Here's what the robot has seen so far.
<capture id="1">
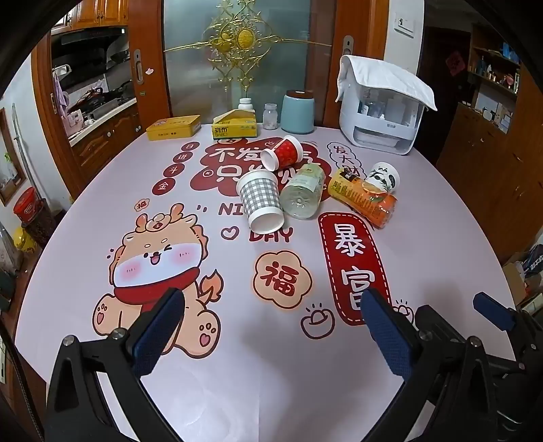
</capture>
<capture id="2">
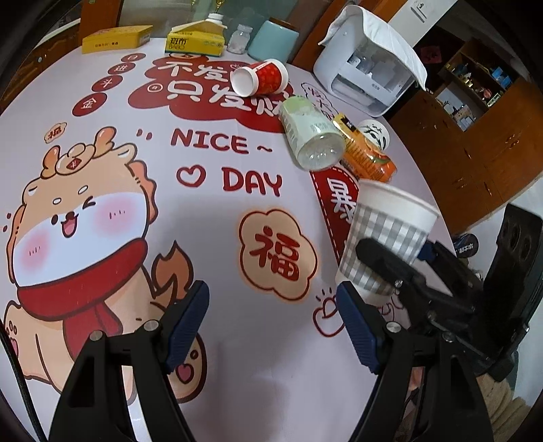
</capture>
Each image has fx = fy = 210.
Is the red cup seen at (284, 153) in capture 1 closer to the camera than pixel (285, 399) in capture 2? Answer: nope
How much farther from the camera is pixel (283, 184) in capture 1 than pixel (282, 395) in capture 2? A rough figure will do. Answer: 30 centimetres
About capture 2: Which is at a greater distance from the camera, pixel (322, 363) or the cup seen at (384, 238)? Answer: pixel (322, 363)
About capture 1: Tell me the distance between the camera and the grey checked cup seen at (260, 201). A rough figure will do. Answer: 30 centimetres
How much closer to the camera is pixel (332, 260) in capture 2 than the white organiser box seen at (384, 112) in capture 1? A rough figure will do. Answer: 29 centimetres
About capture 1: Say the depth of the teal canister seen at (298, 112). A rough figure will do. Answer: 57 centimetres
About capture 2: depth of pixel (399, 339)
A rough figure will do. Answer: 6 centimetres
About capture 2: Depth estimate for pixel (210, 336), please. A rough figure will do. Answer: 14 centimetres
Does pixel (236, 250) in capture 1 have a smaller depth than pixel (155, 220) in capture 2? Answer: nope
